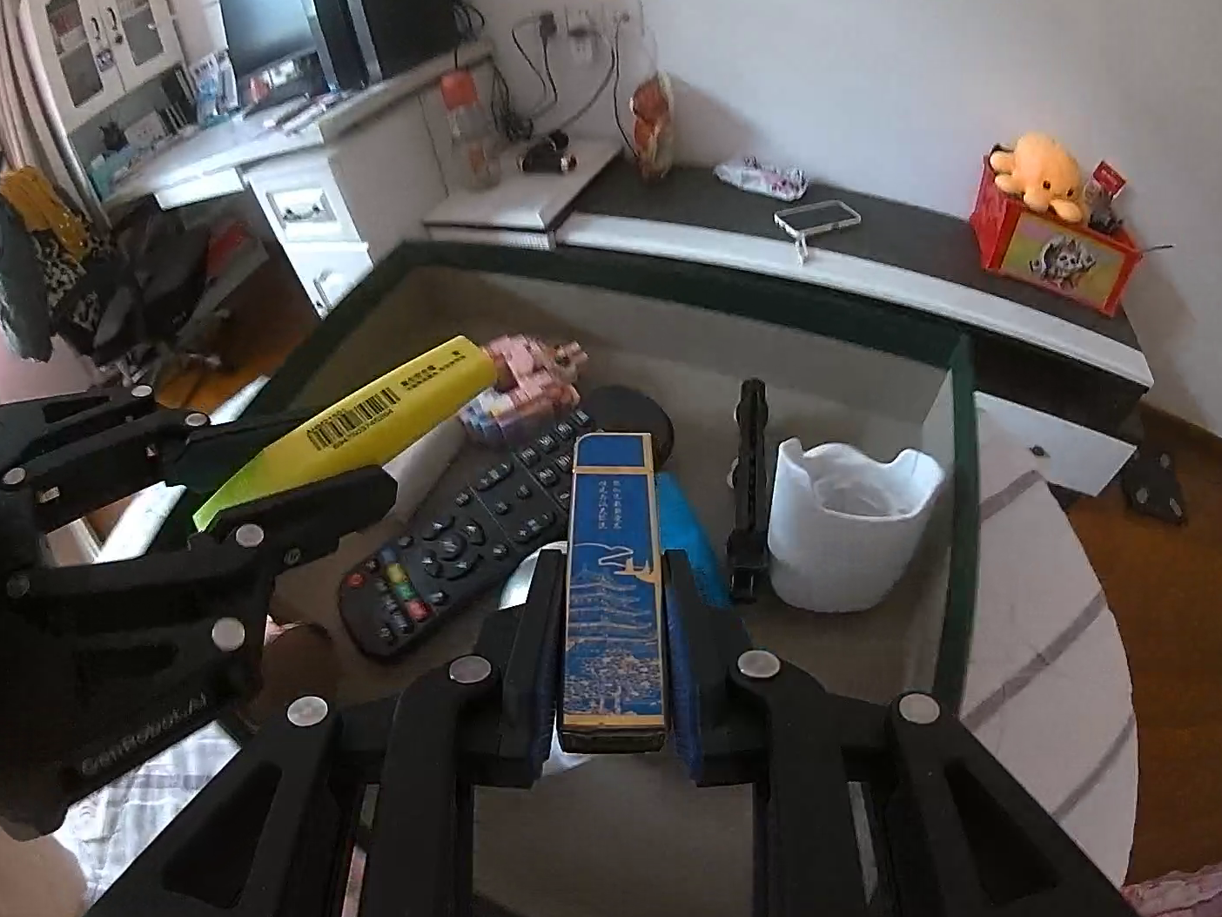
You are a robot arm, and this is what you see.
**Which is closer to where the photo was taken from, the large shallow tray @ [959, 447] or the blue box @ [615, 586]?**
the blue box

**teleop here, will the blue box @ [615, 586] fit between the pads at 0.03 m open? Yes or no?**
yes

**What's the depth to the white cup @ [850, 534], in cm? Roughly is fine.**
14 cm

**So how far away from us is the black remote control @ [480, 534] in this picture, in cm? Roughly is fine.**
19 cm

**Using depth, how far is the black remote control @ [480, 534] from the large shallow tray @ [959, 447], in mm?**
174 mm

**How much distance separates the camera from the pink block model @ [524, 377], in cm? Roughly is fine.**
22 cm

